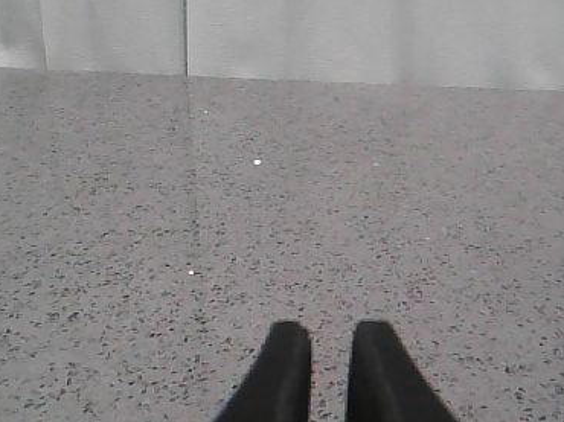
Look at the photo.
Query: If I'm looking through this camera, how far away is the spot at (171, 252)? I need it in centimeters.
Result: The spot at (171, 252) sits about 35.5 cm away.
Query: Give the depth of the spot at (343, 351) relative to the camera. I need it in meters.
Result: Looks like 0.285 m.
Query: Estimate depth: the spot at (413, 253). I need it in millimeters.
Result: It's roughly 353 mm from the lens.
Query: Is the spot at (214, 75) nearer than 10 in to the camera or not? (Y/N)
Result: N.
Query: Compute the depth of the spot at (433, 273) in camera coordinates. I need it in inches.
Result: About 13.3 in.
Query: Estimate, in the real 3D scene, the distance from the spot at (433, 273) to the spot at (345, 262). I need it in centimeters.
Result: Looks like 4.0 cm.
